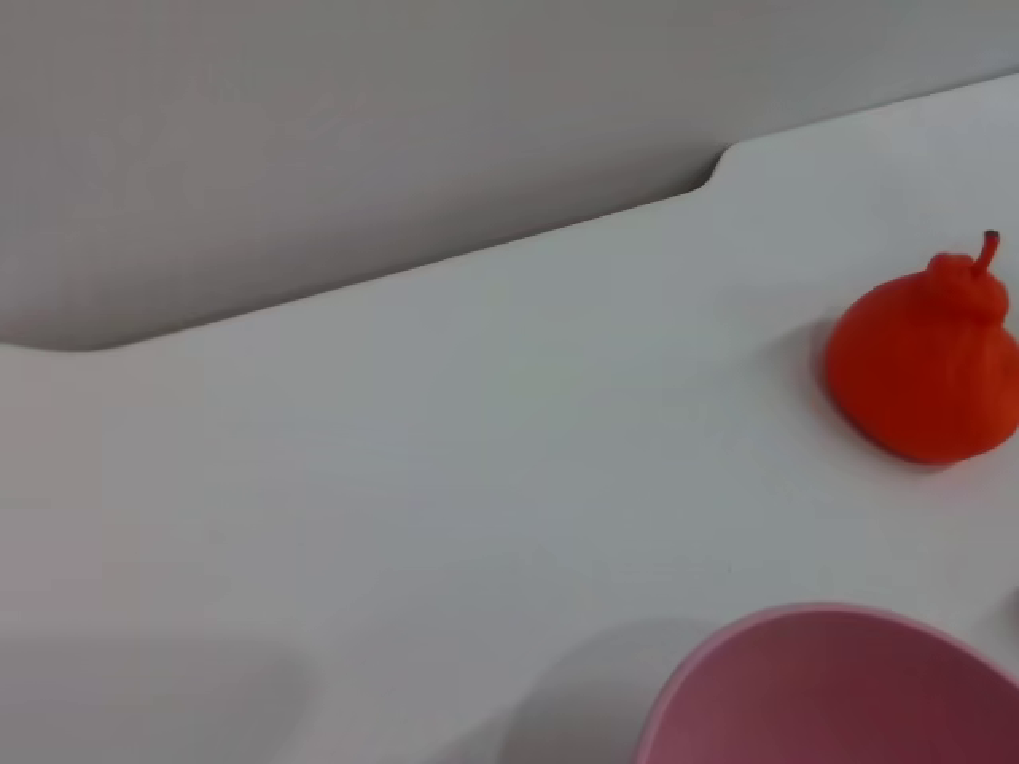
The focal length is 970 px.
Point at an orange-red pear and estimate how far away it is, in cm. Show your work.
Location: (927, 363)
Edge pixels: (896, 279), (978, 454)
Size in pixels = sqrt((978 - 896)^2 + (454 - 279)^2) = 193 px
Actual size ≈ 8.2 cm
Depth = focal length * actual size / size in pixels = 970 * 8.2 / 193 = 41.2 cm
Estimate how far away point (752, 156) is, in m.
0.540
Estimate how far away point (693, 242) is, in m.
0.479
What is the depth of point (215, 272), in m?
0.392
